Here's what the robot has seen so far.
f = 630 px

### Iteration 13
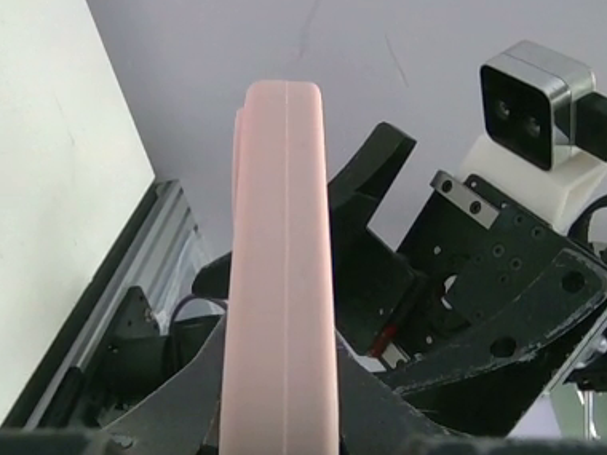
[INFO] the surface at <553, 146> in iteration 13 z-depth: 0.258 meters

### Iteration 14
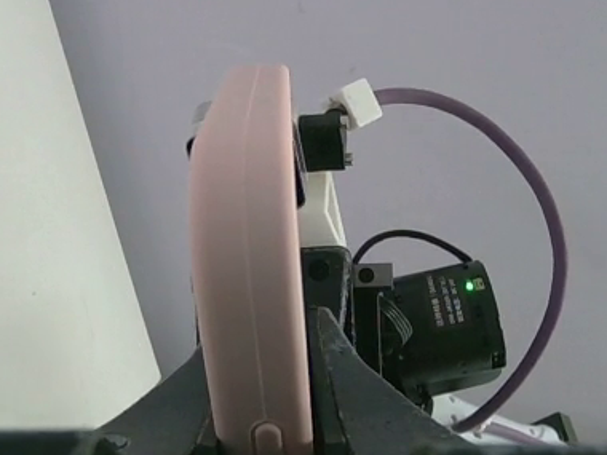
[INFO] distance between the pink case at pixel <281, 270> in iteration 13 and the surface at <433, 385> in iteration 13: 0.158 meters
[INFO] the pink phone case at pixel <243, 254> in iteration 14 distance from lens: 0.074 meters
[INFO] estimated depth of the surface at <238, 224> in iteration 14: 0.074 meters
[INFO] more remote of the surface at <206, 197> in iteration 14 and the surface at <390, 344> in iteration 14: The surface at <390, 344> in iteration 14
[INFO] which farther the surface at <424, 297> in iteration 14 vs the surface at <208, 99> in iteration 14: The surface at <208, 99> in iteration 14
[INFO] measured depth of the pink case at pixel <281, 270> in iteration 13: 0.086 meters
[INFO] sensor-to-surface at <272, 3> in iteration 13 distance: 0.697 meters
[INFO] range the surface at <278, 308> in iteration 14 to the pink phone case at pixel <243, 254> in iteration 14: 0.008 meters
